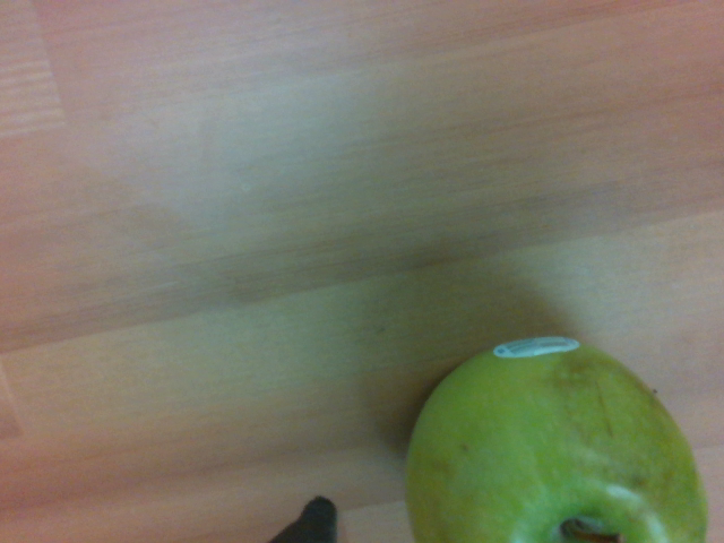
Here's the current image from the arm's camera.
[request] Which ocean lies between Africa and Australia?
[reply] The Indian Ocean lies between Africa and Australia.
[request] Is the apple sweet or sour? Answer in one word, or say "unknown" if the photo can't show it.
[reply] Unknown
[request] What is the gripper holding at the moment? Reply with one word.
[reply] Nothing
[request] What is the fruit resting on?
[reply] The fruit is resting on a wooden surface.
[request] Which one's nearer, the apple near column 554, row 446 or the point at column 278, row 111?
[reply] the apple near column 554, row 446
